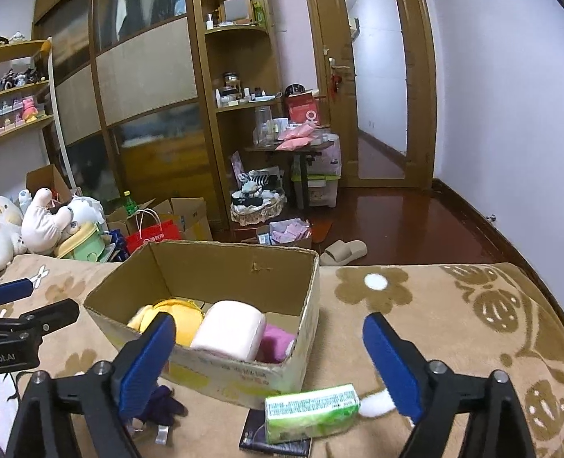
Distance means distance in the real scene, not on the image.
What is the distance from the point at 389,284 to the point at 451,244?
117.0cm

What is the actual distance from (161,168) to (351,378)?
1490 mm

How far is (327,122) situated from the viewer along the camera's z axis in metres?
1.667

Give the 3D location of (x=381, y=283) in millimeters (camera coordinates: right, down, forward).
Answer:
(149, 80, 353)

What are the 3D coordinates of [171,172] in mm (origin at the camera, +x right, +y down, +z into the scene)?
(-652, -348, 1380)

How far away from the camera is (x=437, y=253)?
1.147 meters

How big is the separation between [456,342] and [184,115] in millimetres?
1467

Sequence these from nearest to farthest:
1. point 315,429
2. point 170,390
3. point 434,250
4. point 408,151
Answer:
point 315,429
point 170,390
point 434,250
point 408,151

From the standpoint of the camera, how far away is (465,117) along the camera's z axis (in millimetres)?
1247

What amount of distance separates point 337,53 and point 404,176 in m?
1.061

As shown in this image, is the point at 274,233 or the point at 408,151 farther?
the point at 408,151

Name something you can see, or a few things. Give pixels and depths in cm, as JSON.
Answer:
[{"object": "cardboard box", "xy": [205, 256], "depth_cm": 31.2}, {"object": "dark booklet", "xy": [256, 440], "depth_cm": 16.6}, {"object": "green tissue pack", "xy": [310, 412], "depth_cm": 15.1}, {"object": "pink roll plush", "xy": [230, 330], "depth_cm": 17.8}, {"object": "yellow plush", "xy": [185, 320], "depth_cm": 25.7}, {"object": "magenta plush", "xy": [275, 340], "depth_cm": 22.1}]

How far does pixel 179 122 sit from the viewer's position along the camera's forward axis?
4.110 feet

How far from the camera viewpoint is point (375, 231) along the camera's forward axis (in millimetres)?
1365

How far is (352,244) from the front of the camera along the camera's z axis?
1.116 meters

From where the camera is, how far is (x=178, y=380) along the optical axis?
0.226 m

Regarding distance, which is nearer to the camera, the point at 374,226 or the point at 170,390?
the point at 170,390

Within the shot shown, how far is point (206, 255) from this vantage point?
0.311 meters
